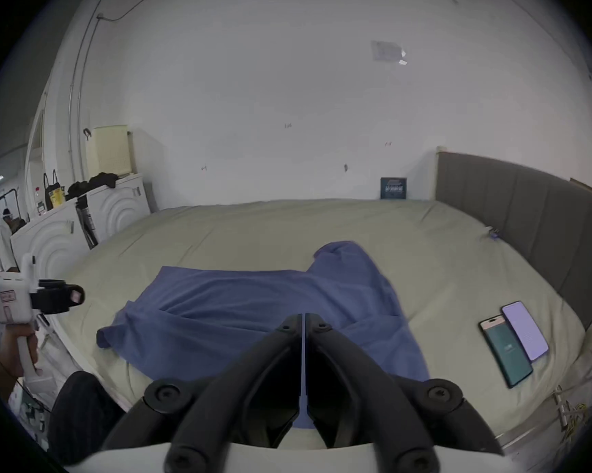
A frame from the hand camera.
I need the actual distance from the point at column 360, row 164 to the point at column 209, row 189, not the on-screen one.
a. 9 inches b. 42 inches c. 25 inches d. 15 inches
b

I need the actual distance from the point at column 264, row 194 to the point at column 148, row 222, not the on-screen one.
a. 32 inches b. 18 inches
a

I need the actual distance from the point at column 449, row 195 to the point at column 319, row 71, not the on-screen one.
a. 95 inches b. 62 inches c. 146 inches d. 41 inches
d

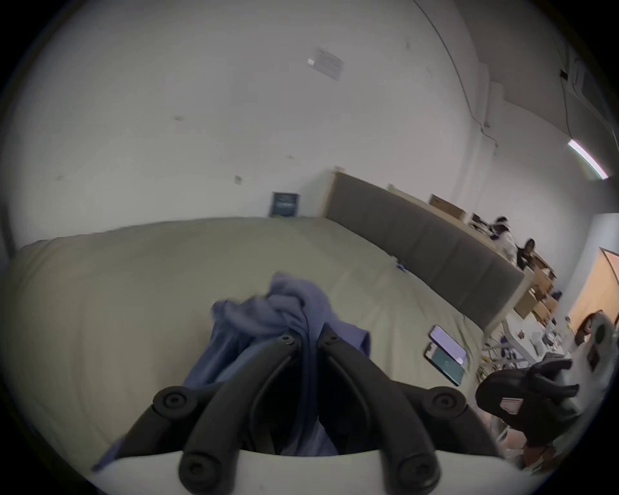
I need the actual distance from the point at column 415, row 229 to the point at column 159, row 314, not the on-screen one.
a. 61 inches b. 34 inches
b

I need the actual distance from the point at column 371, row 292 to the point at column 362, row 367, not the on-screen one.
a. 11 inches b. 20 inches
b

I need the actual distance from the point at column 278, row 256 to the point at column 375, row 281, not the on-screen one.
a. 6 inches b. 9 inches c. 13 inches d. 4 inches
c

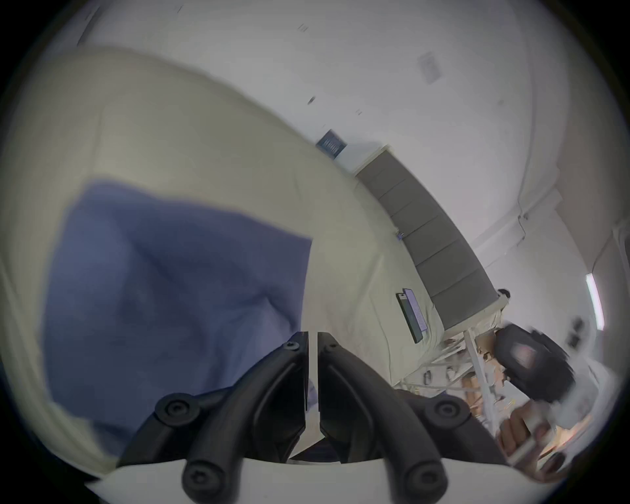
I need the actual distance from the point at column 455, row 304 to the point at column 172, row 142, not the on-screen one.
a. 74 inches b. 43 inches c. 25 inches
b

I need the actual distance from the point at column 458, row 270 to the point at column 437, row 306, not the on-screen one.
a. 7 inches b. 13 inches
a

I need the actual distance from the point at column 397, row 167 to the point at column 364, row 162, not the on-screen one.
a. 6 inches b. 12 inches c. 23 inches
b

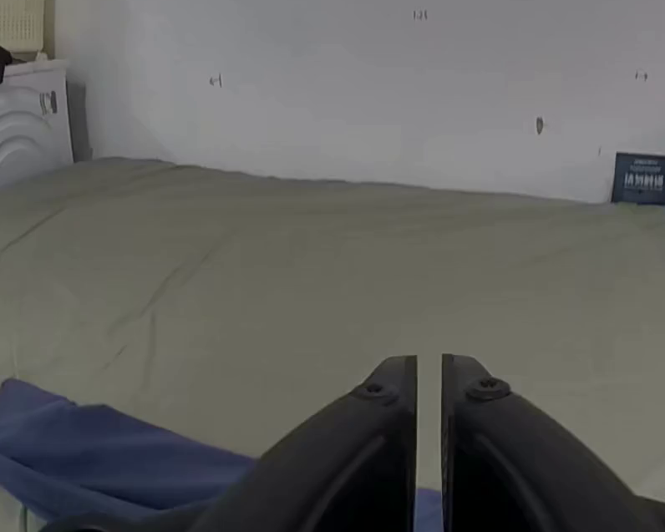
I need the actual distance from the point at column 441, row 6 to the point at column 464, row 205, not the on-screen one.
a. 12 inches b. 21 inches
b

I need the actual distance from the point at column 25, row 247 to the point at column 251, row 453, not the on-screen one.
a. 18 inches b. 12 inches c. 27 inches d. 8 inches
c

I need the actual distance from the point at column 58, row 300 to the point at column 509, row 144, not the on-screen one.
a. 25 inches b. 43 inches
b

